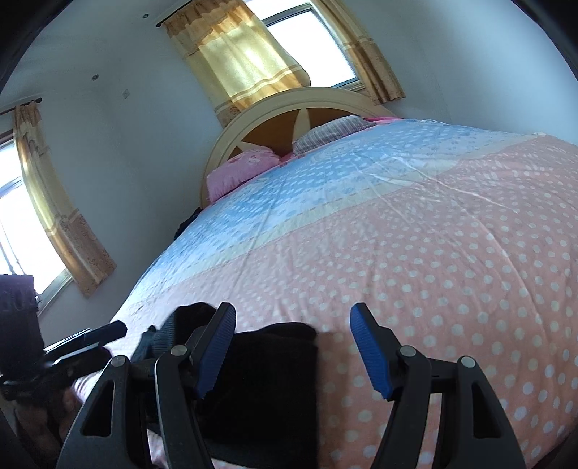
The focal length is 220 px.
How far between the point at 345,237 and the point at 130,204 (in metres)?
2.158

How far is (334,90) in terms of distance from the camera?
4.529 feet

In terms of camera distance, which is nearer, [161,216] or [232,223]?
[232,223]

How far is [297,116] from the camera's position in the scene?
1.526m

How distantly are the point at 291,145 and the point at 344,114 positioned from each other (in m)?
0.499

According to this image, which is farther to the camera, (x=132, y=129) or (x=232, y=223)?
(x=132, y=129)

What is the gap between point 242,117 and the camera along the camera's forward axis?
1.561 meters

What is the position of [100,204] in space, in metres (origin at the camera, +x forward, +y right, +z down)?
(1.379, -1.632, -0.388)

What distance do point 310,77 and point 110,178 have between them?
2019 millimetres

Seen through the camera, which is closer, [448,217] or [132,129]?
[448,217]

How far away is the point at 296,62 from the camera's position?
52.71 inches

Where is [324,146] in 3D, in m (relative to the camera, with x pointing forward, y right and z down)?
(1.167, 0.198, -0.583)

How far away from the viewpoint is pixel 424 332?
13.7 cm

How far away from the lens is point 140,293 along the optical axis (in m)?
0.649

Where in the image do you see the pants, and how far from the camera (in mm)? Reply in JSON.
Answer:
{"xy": [267, 382], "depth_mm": 139}

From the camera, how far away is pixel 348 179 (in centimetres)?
50.9

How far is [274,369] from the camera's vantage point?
144mm

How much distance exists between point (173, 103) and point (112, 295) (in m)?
1.752
